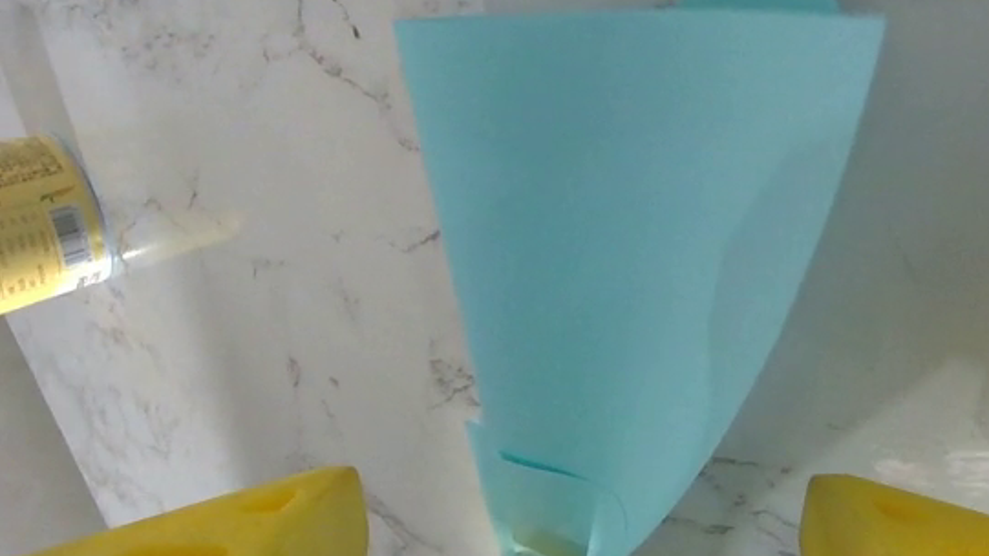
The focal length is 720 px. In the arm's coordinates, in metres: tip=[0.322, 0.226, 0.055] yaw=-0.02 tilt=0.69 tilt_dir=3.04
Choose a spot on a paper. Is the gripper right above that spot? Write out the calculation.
Paper: at (637, 169)
Spot straight below the gripper: (745, 370)
Gap right in the picture ≈ -0.022 m
Gap up in the picture ≈ 0.033 m
Picture right, in the arm's axes = (cos(yaw), sin(yaw)) = (cos(-0.02), sin(-0.02)) = (1.000, -0.020)
Picture up, in the arm's axes = (-sin(yaw), cos(yaw)) = (0.020, 1.000)
Move = gap right × picture right + gap up × picture up = -0.022 × (1.000, -0.020) + 0.033 × (0.020, 1.000) = (-0.021, 0.033) m
Goal = tip + move = (0.322, 0.226) + (-0.021, 0.033) = (0.301, 0.259) m
Length of the move = √((-0.021)² + 0.033²) = 0.039 m
Lined up (within 0.02 m)? 0.039 ≥ 0.02, so no
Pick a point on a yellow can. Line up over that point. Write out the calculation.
Yellow can: at (52, 229)
Spot straight below the gripper: (745, 370)
Gap right in the picture ≈ -0.313 m
Gap up in the picture ≈ -0.045 m, after correcting for the viewing angle (in raw pixels, the point is above the landing spot)
Picture right, in the arm's axes = (cos(yaw), sin(yaw)) = (cos(-0.02), sin(-0.02)) = (1.000, -0.020)
Picture up, in the arm's axes = (-sin(yaw), cos(yaw)) = (0.020, 1.000)
Move = gap right × picture right + gap up × picture up = -0.313 × (1.000, -0.020) + (-0.045) × (0.020, 1.000) = (-0.314, -0.039) m
Goal = tip + move = (0.322, 0.226) + (-0.314, -0.039) = (0.008, 0.187) m
Length of the move = √((-0.314)² + (-0.039)²) = 0.316 m
Lined up before moving (within 0.02 m)? 0.316 ≥ 0.02, so no
